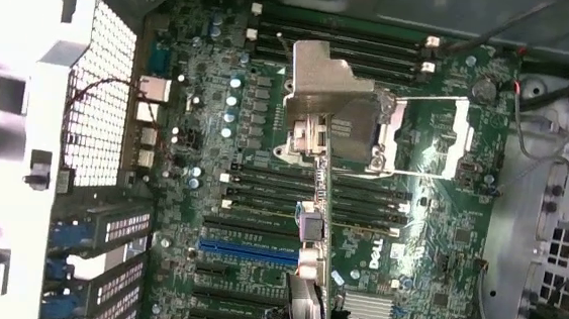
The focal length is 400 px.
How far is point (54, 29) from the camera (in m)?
0.196
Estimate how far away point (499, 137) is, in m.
0.334
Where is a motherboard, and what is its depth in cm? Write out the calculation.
Location: (228, 179)
Endpoints: (143, 175), (489, 217)
Size in pixels = sqrt((489 - 143)**2 + (217 - 175)**2) = 349 px
Actual size ~ 29.4 cm
Distance = focal length * actual size / size in pixels = 400 * 29.4 / 349 = 33.7 cm
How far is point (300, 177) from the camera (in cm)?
33.0
